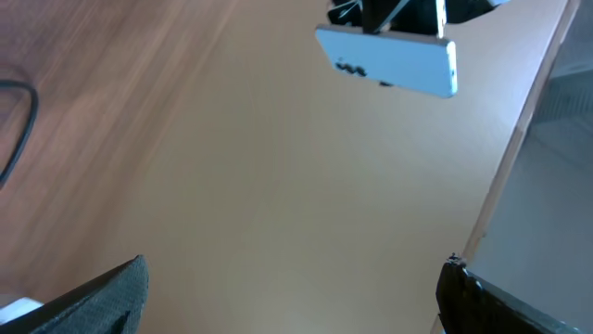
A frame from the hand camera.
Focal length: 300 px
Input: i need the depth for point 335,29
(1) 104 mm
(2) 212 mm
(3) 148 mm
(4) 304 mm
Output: 4
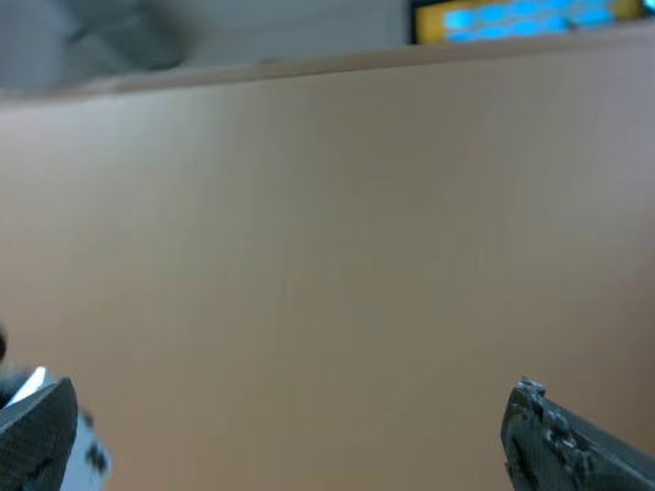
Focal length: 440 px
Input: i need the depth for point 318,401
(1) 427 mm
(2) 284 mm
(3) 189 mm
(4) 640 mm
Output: 4
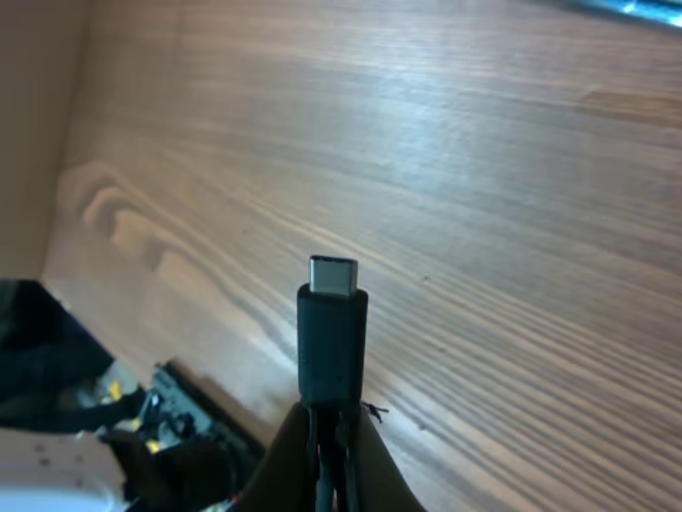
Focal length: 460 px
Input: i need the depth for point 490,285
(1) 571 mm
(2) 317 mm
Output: 2
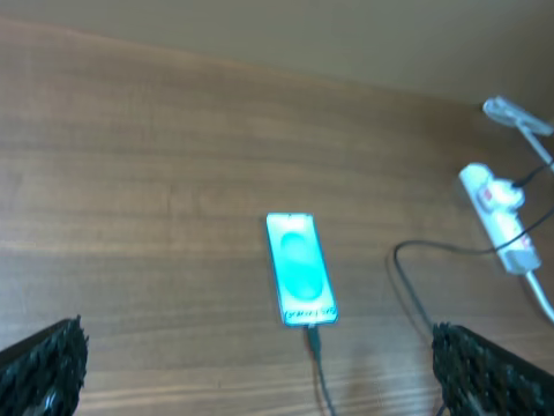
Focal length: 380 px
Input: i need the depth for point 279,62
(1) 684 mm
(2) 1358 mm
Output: 1
